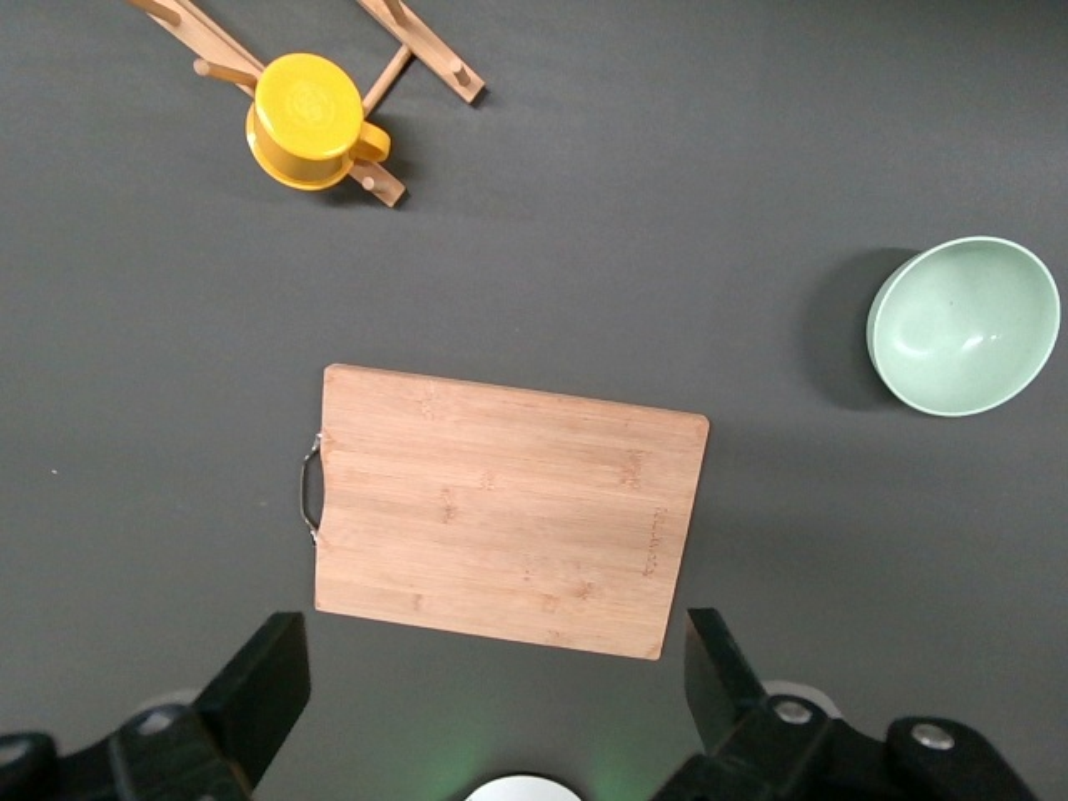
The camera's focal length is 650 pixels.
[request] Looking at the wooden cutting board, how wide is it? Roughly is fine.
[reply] About 13 inches
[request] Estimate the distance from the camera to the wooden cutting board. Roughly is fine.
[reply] About 23 inches
